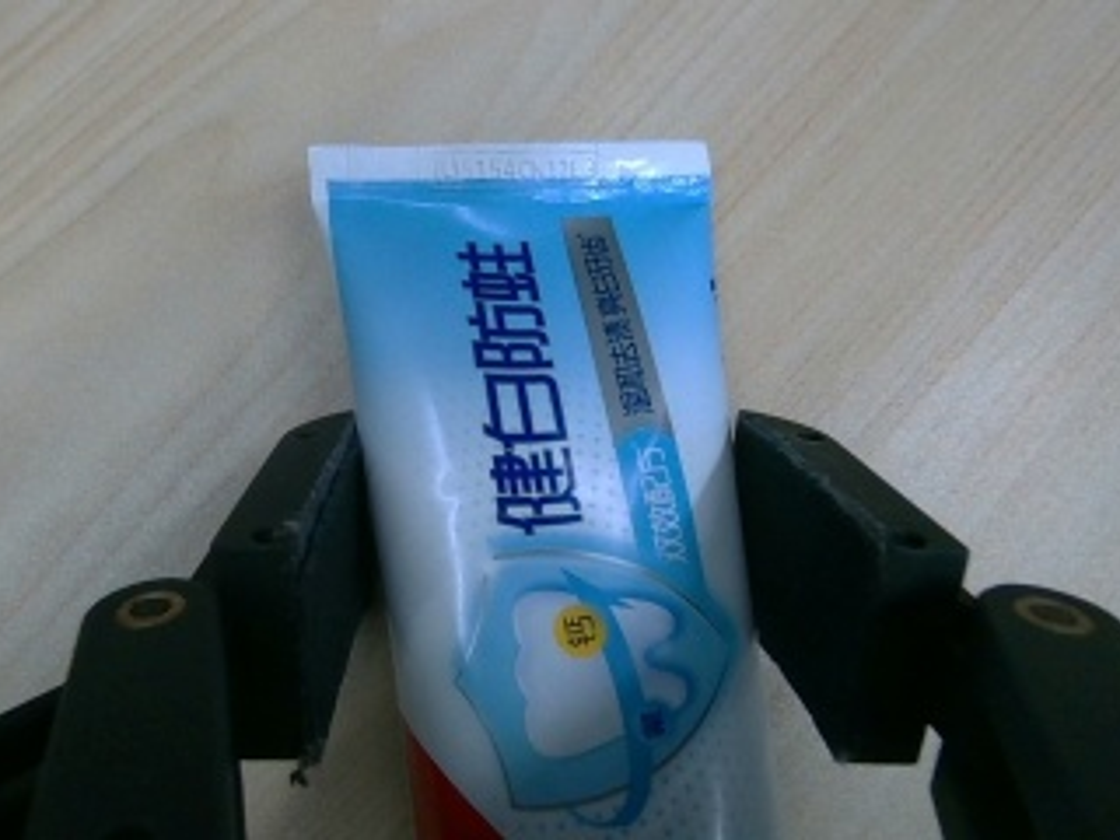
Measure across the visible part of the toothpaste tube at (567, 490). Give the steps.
Physical size ~ 4.0 cm
Edges: (375, 509), (731, 474)
Apparent size = sqrt((731 - 375)**2 + (509 - 474)**2) = 358 px
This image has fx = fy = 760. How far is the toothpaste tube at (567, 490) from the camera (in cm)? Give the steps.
Distance from the camera = focal length * physical size / apparent size = 760 * 4.0 / 358 = 8.5 cm
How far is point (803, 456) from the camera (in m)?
0.08
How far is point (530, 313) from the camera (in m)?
0.09
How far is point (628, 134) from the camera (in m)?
0.12
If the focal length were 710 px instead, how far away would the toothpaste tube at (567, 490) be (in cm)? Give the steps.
Distance from the camera = focal length * physical size / apparent size = 710 * 4.0 / 358 = 7.9 cm
